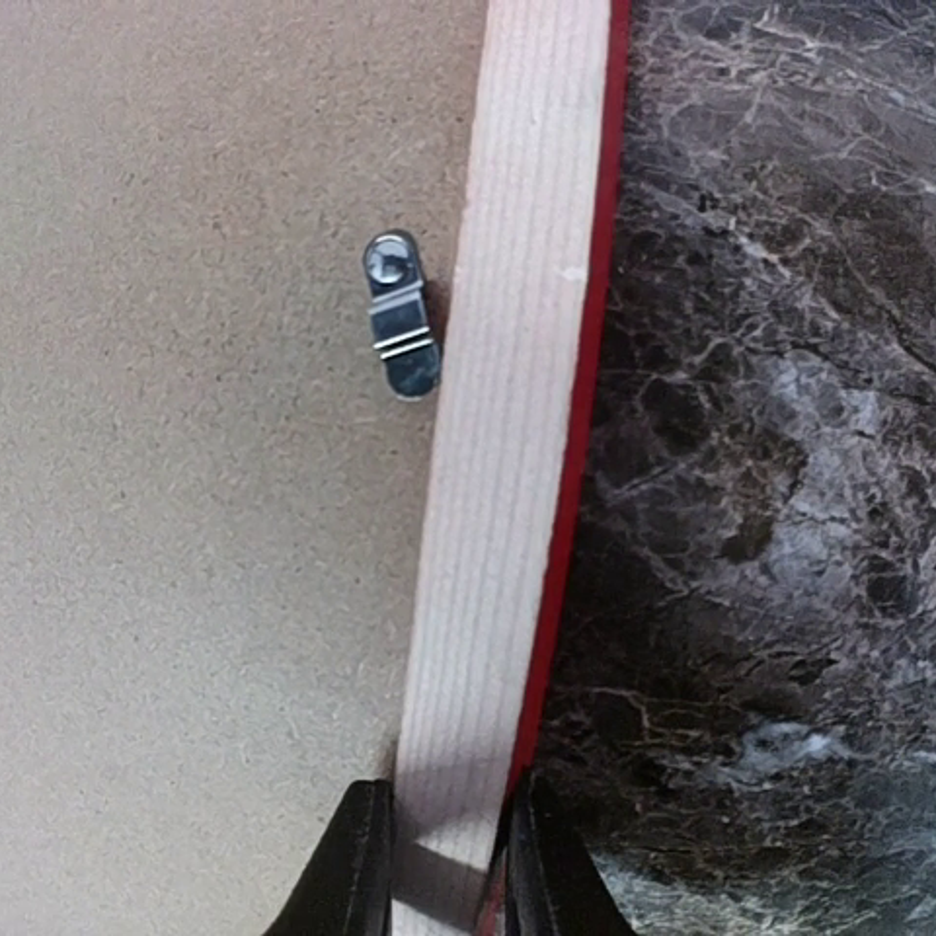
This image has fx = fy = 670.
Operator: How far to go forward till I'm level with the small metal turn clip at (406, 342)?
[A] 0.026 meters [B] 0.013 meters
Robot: A
